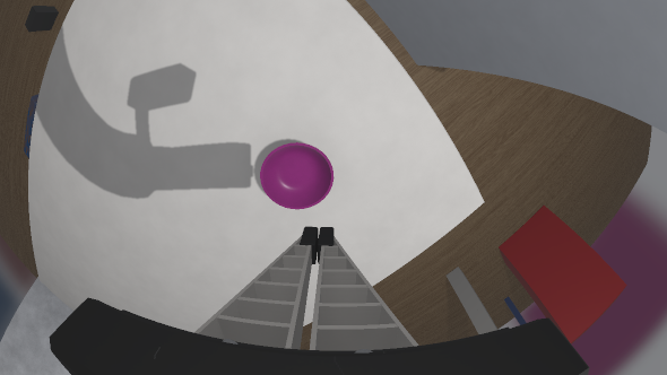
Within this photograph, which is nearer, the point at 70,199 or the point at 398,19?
the point at 70,199

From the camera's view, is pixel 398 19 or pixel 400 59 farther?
pixel 400 59

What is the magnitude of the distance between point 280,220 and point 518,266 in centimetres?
210.9

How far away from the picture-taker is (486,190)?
1479 mm

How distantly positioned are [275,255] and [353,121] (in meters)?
0.225

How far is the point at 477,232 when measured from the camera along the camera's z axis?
1667mm

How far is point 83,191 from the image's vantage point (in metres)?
0.259

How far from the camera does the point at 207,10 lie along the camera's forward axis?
0.189 m

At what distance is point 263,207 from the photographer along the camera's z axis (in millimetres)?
311

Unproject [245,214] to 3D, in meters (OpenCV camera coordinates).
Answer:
(-0.118, 0.035, 0.313)

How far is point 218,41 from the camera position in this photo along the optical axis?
0.686 ft

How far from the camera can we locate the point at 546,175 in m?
1.501

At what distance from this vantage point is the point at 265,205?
310 mm

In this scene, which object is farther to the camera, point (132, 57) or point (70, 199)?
point (70, 199)

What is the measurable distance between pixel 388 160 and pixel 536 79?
484mm

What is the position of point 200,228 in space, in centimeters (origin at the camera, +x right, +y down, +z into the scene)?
(-19.3, 5.9, 31.7)

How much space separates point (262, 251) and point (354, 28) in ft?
1.042
